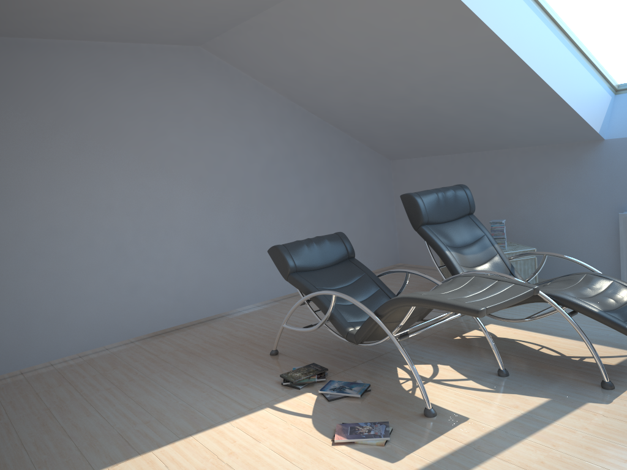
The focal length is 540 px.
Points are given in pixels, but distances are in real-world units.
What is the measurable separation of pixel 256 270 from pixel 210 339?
1.26 metres

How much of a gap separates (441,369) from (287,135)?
3.58 m

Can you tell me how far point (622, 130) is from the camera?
17.0 feet

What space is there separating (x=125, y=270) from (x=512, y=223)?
426 centimetres

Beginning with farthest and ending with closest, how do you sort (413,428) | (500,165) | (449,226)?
(500,165) → (449,226) → (413,428)

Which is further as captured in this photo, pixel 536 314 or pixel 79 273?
pixel 79 273

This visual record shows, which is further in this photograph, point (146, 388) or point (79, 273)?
point (79, 273)

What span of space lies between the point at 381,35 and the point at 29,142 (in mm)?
3230

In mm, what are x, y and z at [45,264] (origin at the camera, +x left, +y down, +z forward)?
(2444, 265, 4942)

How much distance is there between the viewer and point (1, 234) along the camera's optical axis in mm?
4725

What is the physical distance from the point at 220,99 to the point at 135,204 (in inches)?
59.1

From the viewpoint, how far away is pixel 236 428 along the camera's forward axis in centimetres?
339

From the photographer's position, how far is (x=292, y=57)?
17.8 ft

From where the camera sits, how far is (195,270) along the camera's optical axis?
5843 mm

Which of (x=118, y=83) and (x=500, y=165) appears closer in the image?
(x=118, y=83)

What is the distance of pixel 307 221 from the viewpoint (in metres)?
6.73

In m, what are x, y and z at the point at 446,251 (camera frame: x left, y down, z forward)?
(-1.06, 0.13, 4.32)

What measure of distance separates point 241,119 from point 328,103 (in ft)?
3.35

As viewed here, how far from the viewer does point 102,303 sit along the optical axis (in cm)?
527

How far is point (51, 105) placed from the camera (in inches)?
194

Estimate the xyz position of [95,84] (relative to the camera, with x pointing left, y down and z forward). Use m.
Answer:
(2.07, -1.43, 5.15)

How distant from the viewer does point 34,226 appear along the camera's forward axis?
4.88 m

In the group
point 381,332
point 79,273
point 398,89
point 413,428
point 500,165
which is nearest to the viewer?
point 413,428
